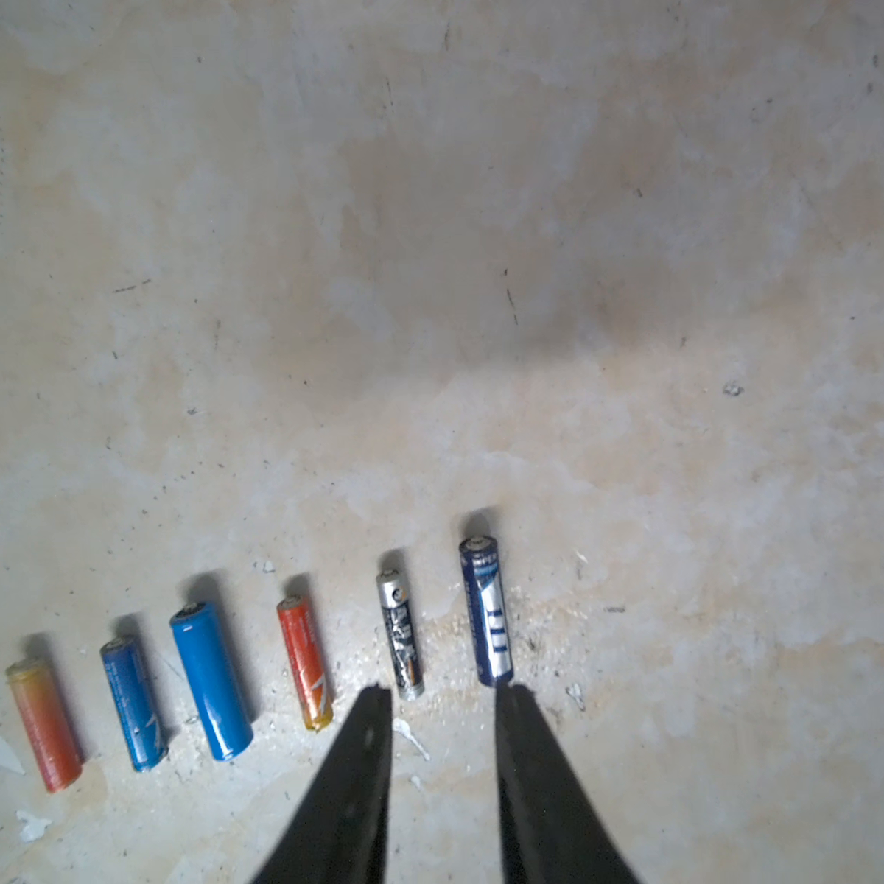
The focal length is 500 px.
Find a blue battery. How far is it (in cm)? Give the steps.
Location: (194, 621)
Endpoints: (189, 605), (234, 755)
Size in pixels = sqrt((234 - 189)**2 + (755 - 605)**2) = 157 px
Real size ~ 5.1 cm
Depth = focal length * real size / size in pixels = 500 * 5.1 / 157 = 16.2 cm
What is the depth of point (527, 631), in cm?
18.4
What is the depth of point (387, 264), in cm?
16.6
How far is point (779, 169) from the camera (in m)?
0.172
